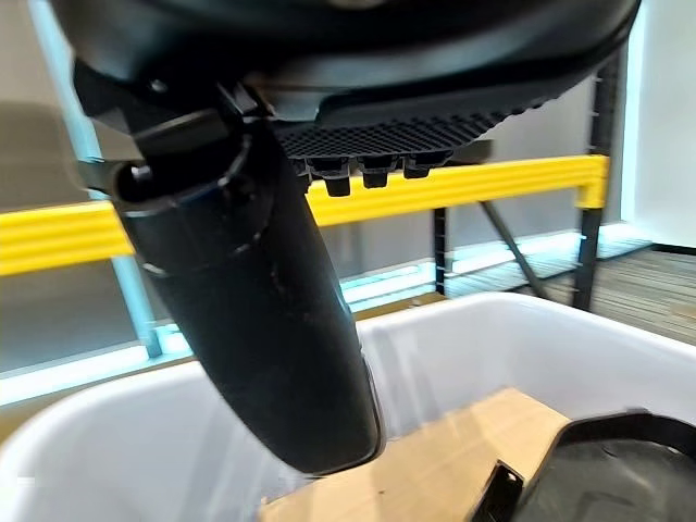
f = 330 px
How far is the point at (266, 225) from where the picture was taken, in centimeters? Maybe 6 centimeters.
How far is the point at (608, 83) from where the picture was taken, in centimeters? Maybe 61 centimeters.
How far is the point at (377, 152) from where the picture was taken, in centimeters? Maybe 8 centimeters.
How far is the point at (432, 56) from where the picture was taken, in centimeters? Maybe 5 centimeters.
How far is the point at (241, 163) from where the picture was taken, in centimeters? Maybe 5 centimeters.
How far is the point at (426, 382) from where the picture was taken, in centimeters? Maybe 29 centimeters.
